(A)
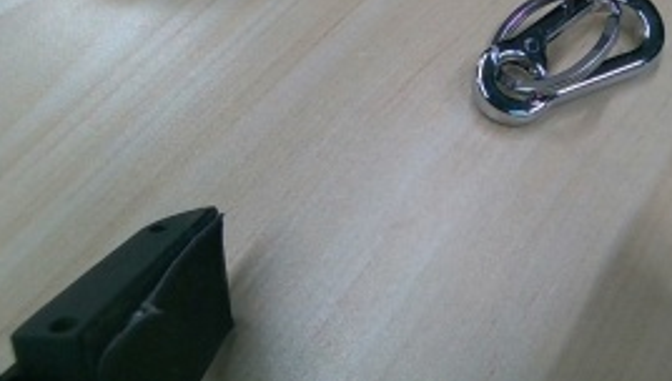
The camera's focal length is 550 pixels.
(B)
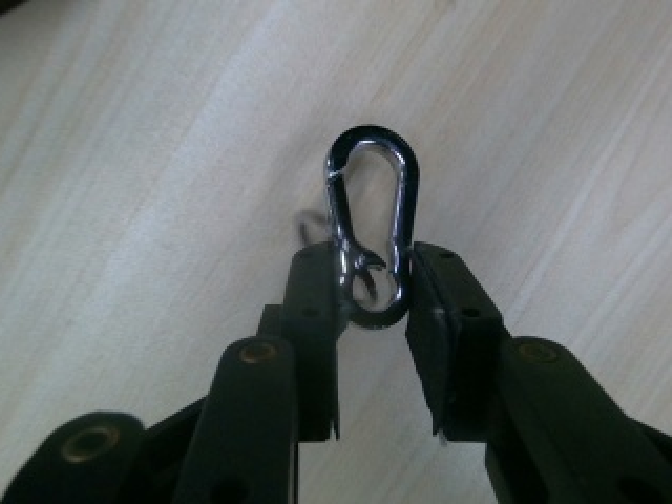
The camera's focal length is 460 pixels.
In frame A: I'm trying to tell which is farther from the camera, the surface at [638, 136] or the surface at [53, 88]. surface at [53, 88]
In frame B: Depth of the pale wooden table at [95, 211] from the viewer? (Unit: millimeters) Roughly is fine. 119
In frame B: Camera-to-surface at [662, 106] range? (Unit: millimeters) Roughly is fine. 137
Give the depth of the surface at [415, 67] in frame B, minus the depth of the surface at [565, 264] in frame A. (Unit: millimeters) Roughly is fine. 24
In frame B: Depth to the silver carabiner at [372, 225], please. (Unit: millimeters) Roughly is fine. 114
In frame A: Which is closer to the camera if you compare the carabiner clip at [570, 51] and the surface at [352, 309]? surface at [352, 309]
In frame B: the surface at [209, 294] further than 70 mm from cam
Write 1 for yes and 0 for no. 1
